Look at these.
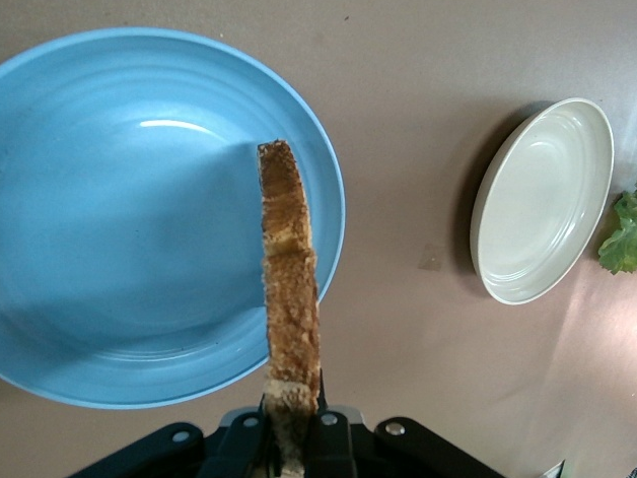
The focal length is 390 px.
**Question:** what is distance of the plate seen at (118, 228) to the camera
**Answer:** approximately 20.6 cm

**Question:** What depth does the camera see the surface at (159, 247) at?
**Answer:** approximately 22.0 cm

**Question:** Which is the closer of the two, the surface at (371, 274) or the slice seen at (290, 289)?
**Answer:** the slice seen at (290, 289)

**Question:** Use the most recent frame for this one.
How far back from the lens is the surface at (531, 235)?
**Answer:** approximately 41.0 cm

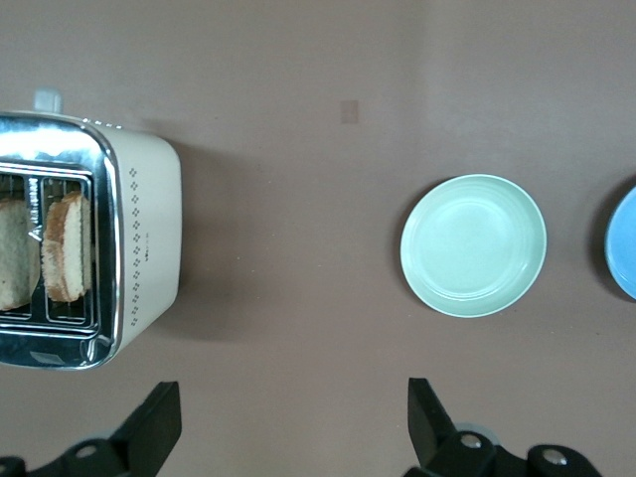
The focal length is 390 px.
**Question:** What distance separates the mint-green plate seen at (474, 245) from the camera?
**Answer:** approximately 53.8 cm

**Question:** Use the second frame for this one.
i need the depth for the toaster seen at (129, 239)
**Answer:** approximately 38.0 cm

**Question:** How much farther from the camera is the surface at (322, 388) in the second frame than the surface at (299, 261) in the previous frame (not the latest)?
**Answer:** 47.2 cm

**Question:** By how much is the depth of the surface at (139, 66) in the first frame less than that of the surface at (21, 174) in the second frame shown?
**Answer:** 16.2 cm

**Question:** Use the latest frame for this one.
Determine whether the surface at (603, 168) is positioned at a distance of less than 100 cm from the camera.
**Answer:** yep

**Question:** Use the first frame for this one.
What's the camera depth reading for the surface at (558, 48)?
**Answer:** approximately 34.5 cm

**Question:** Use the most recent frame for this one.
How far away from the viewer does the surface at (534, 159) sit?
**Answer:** approximately 52.4 cm

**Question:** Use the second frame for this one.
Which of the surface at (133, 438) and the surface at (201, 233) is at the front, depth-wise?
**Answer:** the surface at (133, 438)

